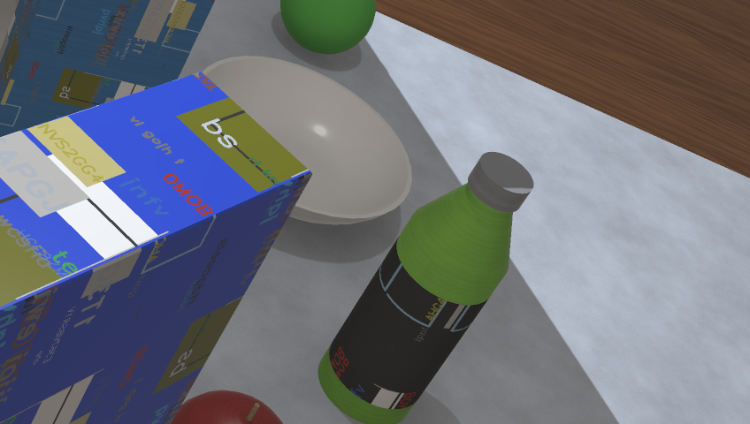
What is the depth value of point (533, 210) (centimetres)? -> 106.0 centimeters
How far is the bottle @ (425, 294) away from the bowl @ (322, 137) (centimetres)? -> 24.8 centimeters
how far away is the bowl @ (322, 137) from the camera in this shot
(Unit: centimetres) -> 99.4 centimeters
Tell me which of the bottle @ (425, 294) and point (328, 8) sits nearer to the lens. -> The bottle @ (425, 294)
